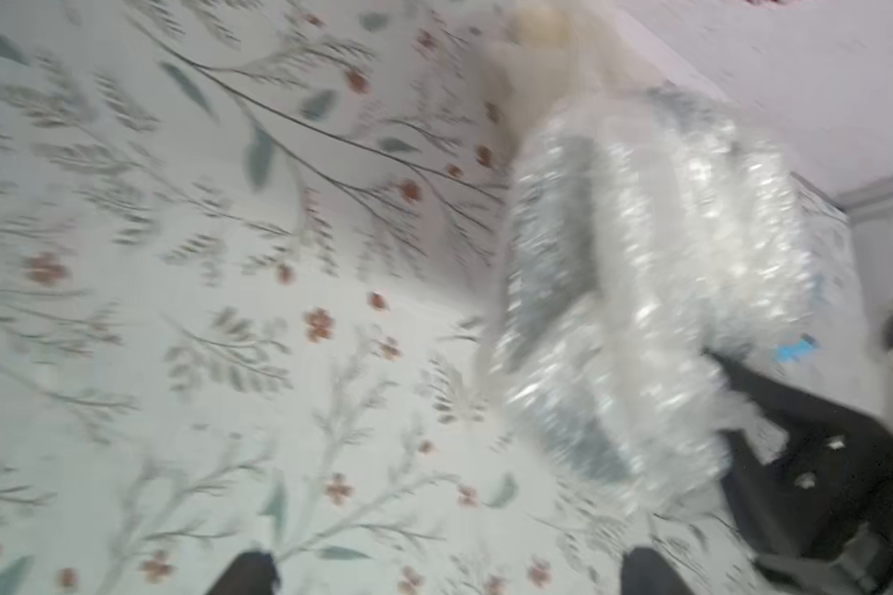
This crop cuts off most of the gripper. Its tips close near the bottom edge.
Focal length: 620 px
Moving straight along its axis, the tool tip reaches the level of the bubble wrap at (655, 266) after 0.129 m.
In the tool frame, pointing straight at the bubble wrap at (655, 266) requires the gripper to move down.
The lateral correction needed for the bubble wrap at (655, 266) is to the right.
